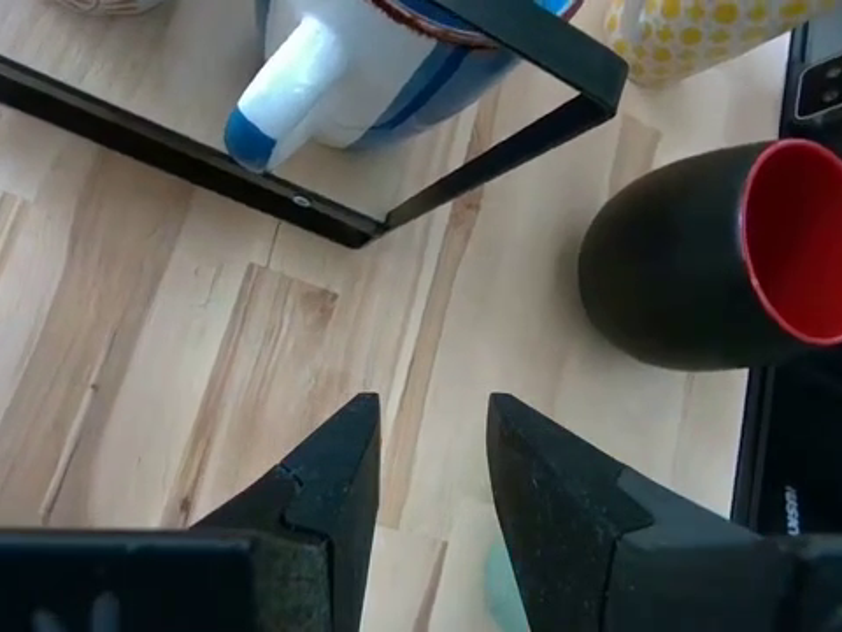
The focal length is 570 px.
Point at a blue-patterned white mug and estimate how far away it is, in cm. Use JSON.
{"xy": [379, 64], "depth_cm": 14.2}
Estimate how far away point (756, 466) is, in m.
0.352
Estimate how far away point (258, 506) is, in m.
0.064
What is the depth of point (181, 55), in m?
0.207
